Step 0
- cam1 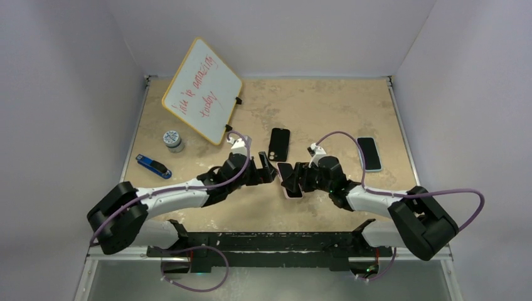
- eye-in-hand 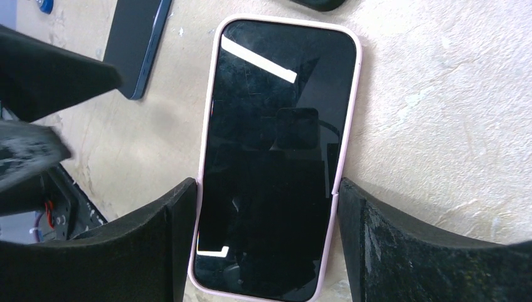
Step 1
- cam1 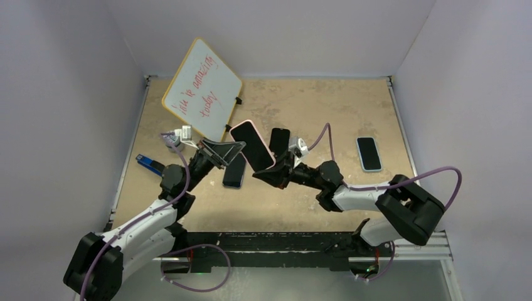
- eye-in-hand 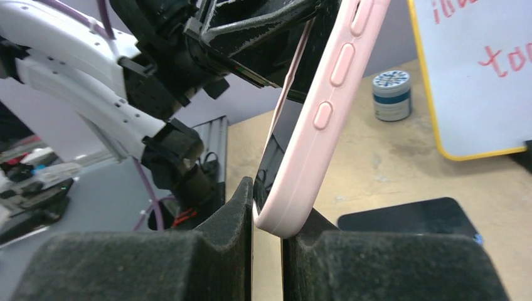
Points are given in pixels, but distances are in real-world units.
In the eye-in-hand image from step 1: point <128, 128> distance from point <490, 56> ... 48.0 cm
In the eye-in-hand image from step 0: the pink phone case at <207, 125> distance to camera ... 14.2 cm
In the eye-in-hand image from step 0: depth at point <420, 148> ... 12.9 cm
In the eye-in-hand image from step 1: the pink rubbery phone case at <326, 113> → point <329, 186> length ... 36.5 cm
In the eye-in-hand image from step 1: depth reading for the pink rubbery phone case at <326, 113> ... 6.9 cm
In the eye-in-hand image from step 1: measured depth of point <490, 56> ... 33.4 cm
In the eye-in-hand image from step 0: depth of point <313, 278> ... 14.4 cm
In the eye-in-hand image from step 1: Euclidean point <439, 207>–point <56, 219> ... 72.1 cm
